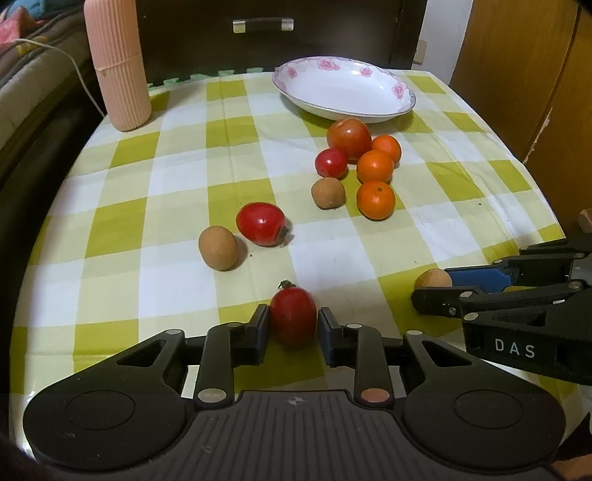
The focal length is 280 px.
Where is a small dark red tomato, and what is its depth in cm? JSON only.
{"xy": [331, 163], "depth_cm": 23.4}
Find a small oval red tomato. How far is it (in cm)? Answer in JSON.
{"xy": [293, 317], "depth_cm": 14.3}
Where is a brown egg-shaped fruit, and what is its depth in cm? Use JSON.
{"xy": [218, 248], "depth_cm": 17.2}
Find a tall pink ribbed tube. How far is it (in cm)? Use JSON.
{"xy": [117, 67], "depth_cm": 20.4}
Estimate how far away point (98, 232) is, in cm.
19.5
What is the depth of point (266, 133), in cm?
28.2
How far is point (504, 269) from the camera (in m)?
0.141
